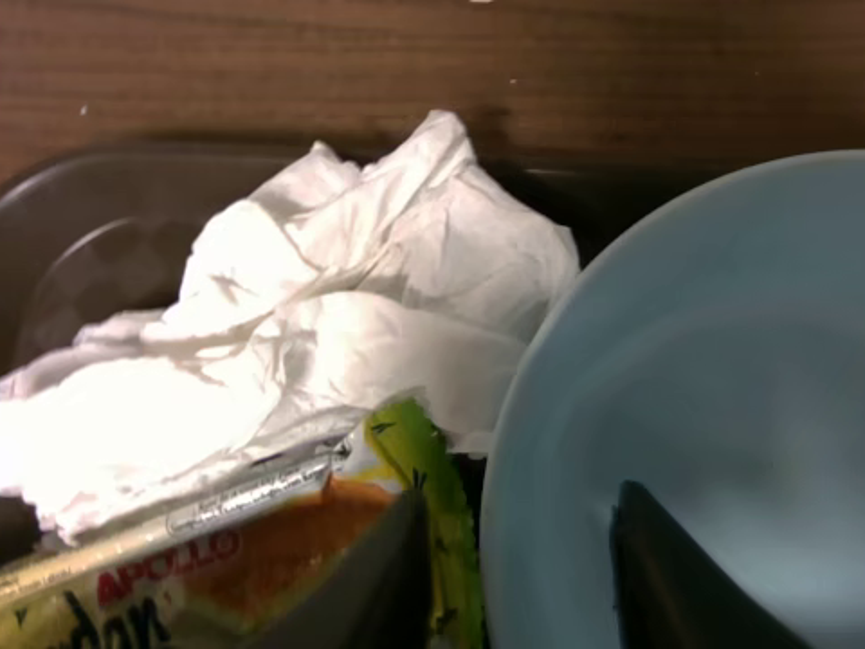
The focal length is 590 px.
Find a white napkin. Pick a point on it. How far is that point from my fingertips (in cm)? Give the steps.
Where the fingertips would meet: at (510, 537), depth ≈ 9.5 cm
White napkin: at (379, 276), depth ≈ 11.2 cm
Ahead = object depth - fingertip depth = 11.2 - 9.5 = 1.7 cm
Right of the fingertips ≈ -2.5 cm
Down from the fingertips ≈ -4.4 cm
Total distance = √(ahead² + right² + down²) = √(1.7² + (-2.5)² + (-4.4)²) = 5.3 cm
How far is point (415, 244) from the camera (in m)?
0.11
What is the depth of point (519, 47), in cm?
15.7
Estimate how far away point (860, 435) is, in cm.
12.9
